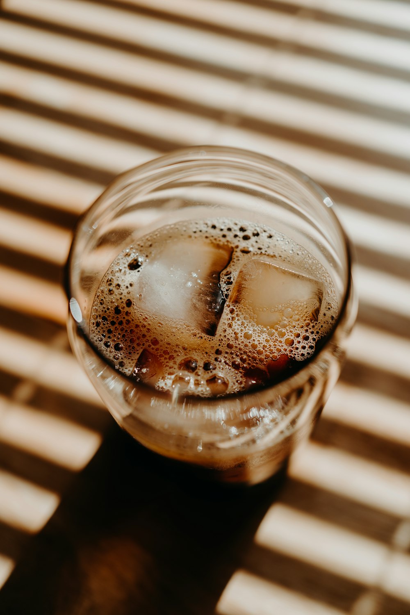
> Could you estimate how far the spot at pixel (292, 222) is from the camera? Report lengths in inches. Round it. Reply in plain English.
Measured from the camera, the spot at pixel (292, 222) is 9 inches away.
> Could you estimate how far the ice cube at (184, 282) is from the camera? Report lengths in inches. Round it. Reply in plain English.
Measured from the camera, the ice cube at (184, 282) is 9 inches away.
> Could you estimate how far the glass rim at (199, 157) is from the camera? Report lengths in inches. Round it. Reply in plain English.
Measured from the camera, the glass rim at (199, 157) is 9 inches away.
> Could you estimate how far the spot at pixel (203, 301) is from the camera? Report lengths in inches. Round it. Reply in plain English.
Measured from the camera, the spot at pixel (203, 301) is 9 inches away.
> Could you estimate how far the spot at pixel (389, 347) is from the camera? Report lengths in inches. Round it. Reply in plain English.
Measured from the camera, the spot at pixel (389, 347) is 10 inches away.
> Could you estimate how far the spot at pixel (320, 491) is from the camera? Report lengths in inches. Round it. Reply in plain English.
Measured from the camera, the spot at pixel (320, 491) is 9 inches away.
